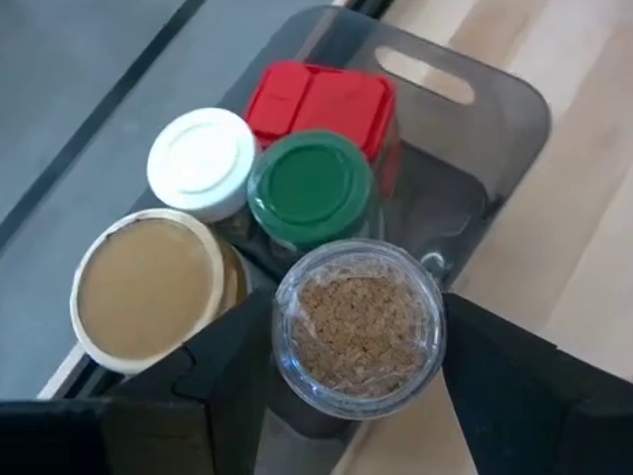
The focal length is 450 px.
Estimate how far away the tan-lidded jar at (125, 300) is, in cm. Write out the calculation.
True size ≈ 5.9 cm
Opposite edges: (77, 336), (214, 235)
Size in the image = sqrt((214 - 77)^2 + (336 - 235)^2) = 170 px
Depth = focal length * true size / size in the image = 450 * 5.9 / 170 = 15.6 cm
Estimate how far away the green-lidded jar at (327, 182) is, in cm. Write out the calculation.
True size ≈ 4.5 cm
Opposite edges: (251, 210), (369, 167)
Size in the image = sqrt((369 - 251)^2 + (210 - 167)^2) = 126 px
Depth = focal length * true size / size in the image = 450 * 4.5 / 126 = 16.1 cm
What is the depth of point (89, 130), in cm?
149.0
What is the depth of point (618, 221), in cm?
24.1
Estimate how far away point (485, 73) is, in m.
0.200
